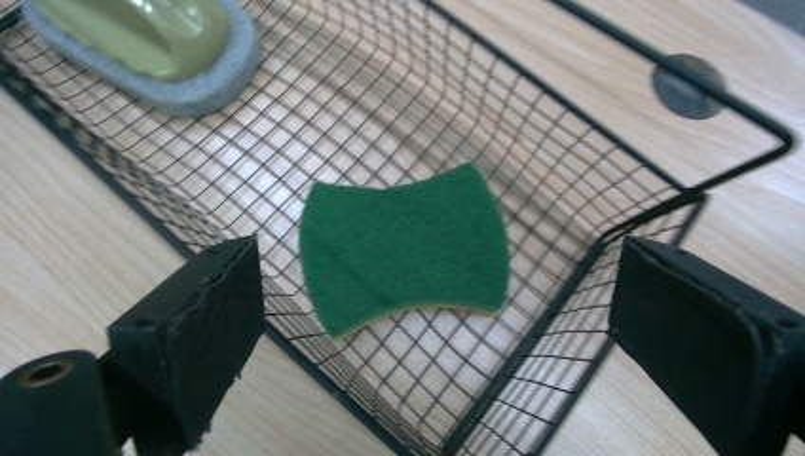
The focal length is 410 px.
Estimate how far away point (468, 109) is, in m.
0.252
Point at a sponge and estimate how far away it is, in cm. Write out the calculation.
Location: (403, 249)
Endpoints: (302, 264), (504, 232)
Span in the image = sqrt((504 - 302)^2 + (264 - 232)^2) = 205 px
Physical span ≈ 9.9 cm
Distance from the camera = focal length * physical span / span in the image = 410 * 9.9 / 205 = 19.8 cm
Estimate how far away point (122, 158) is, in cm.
23.5
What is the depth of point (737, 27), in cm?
27.8
